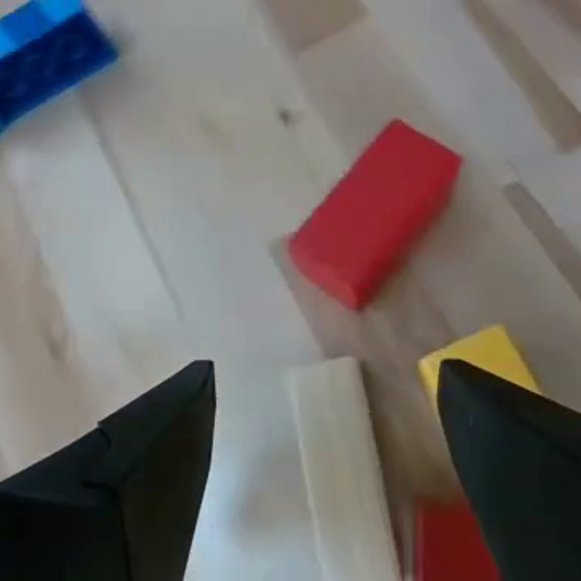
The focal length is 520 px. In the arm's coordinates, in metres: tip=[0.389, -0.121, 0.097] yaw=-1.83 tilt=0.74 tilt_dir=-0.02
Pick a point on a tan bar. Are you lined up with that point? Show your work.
Tan bar: pixel (333, 470)
Going straight down, the gripper lands at: (357, 431)
Offset right in the picture ≈ -0.010 m
Offset up in the picture ≈ -0.014 m
Picture right, in the arm's axes = (cos(yaw), sin(yaw)) = (cos(-1.83), sin(-1.83)) = (-0.256, -0.967)
Picture up, in the arm's axes = (-sin(yaw), cos(yaw)) = (0.967, -0.256)
Move = offset right * picture right + offset up * picture up = -0.010 * (-0.256, -0.967) + (-0.014) * (0.967, -0.256) = (-0.011, 0.013) m
Target = tip + move = (0.389, -0.121) + (-0.011, 0.013) = (0.378, -0.108) m
Distance to move = sqrt((-0.011)^2 + 0.013^2) = 0.017 m
Lined up (within 0.02 m)? 0.017 < 0.02, so yes
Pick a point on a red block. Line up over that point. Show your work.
Red block: pixel (378, 212)
Going straight down, the gripper lands at: (357, 431)
Offset right in the picture ≈ 0.013 m
Offset up in the picture ≈ 0.068 m
Picture right, in the arm's axes = (cos(yaw), sin(yaw)) = (cos(-1.83), sin(-1.83)) = (-0.256, -0.967)
Picture up, in the arm's axes = (-sin(yaw), cos(yaw)) = (0.967, -0.256)
Move = offset right * picture right + offset up * picture up = 0.013 * (-0.256, -0.967) + 0.068 * (0.967, -0.256) = (0.062, -0.030) m
Target = tip + move = (0.389, -0.121) + (0.062, -0.030) = (0.451, -0.151) m
Distance to move = sqrt(0.062^2 + (-0.030)^2) = 0.069 m
Lined up before moving (within 0.02 m)? 0.069 >= 0.02, so no
